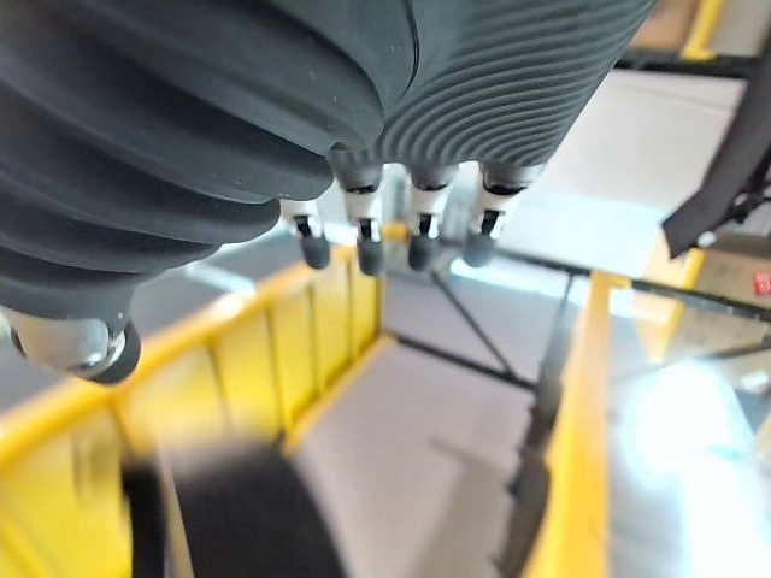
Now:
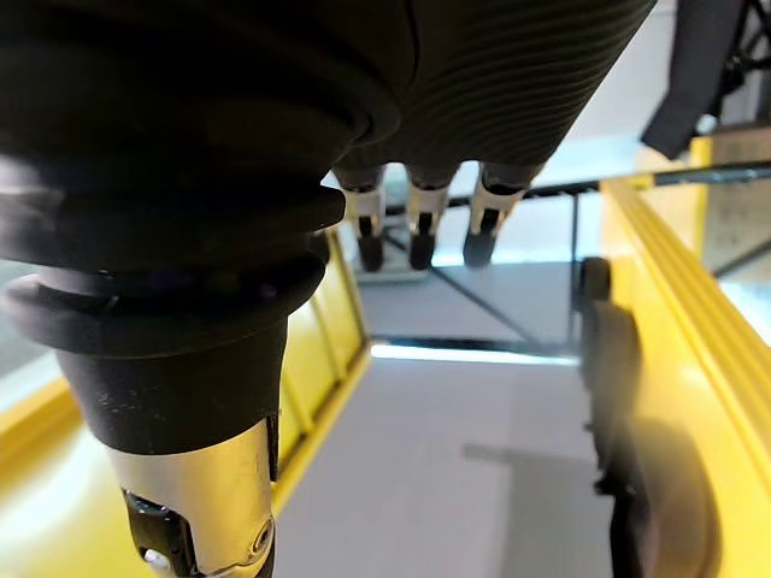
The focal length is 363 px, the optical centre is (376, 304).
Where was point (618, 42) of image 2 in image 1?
on the gripper
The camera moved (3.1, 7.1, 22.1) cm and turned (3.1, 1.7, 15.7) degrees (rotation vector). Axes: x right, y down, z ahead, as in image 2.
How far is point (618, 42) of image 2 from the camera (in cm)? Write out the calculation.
In image 1: it moves with the camera, so can't triangulate
Estimated depth ≈ 6.4 cm
